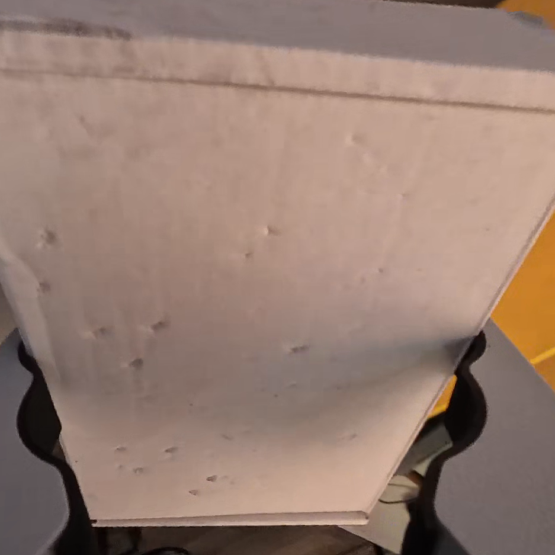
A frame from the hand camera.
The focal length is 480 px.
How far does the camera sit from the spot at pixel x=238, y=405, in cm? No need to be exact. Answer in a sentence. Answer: The spot at pixel x=238, y=405 appears at a camera distance of 12 centimetres.
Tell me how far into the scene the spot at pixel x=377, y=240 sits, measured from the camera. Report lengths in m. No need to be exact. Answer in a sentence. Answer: The camera sees the spot at pixel x=377, y=240 at a depth of 0.09 metres.
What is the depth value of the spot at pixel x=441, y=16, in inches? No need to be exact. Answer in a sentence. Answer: From where the picture was taken, the spot at pixel x=441, y=16 is about 4 inches away.
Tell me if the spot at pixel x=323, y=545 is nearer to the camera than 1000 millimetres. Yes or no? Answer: no
